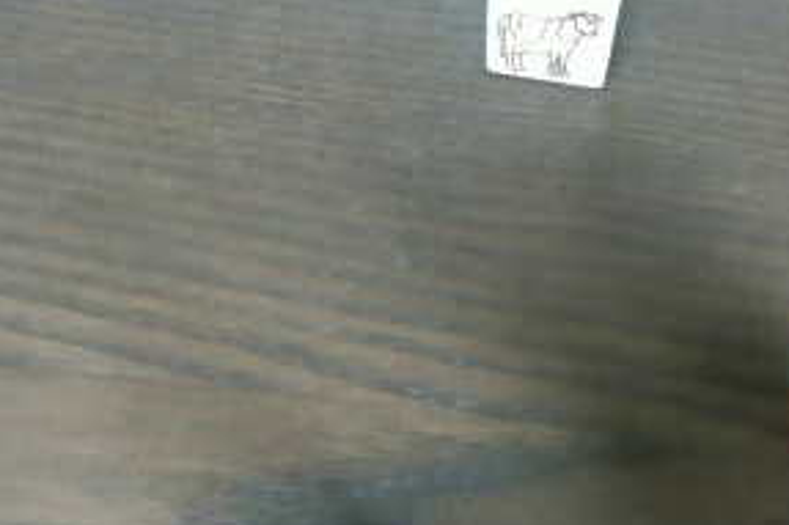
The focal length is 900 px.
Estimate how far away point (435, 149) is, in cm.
21.9
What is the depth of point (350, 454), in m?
0.187
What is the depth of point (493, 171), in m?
0.217
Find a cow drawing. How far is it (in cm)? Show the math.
Location: (529, 34)
Endpoints: (498, 43), (578, 43)
Span in the image = 578 − 498 = 80 px
Actual span ≈ 2.0 cm
Depth = focal length × actual span / span in the image = 900 × 2.0 / 80 = 22.5 cm
